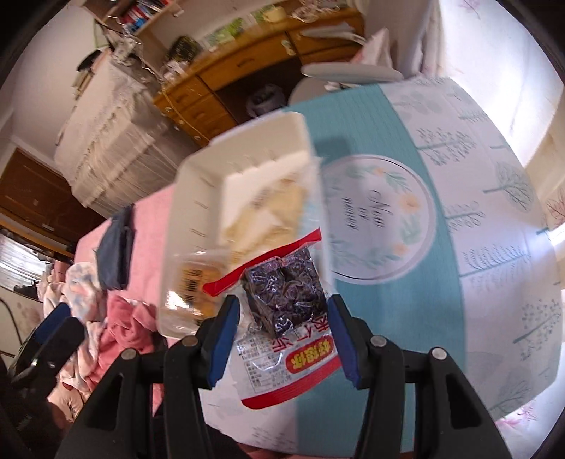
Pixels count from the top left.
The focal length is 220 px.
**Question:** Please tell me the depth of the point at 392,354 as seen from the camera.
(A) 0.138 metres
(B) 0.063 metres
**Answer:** B

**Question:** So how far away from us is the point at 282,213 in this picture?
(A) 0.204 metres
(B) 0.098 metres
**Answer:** A

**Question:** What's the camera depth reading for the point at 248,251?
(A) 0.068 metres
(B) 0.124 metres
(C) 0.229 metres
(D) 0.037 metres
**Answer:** C

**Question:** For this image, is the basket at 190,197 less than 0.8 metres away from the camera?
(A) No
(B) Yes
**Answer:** B

